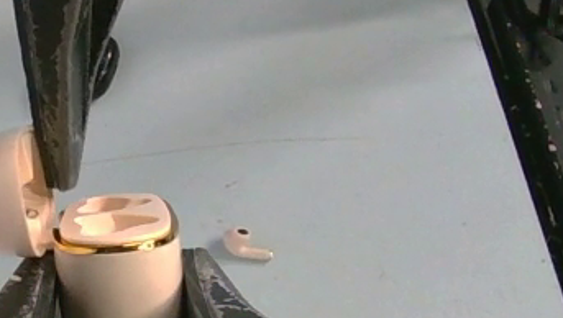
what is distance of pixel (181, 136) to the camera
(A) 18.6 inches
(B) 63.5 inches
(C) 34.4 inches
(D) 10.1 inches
(A)
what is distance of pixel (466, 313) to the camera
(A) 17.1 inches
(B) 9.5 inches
(A)
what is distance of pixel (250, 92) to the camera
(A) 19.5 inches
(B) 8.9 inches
(A)
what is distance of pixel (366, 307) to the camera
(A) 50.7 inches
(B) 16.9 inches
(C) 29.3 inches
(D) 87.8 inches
(B)
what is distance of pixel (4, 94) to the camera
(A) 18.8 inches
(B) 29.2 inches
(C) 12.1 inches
(A)
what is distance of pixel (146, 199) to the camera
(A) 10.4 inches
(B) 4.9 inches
(B)
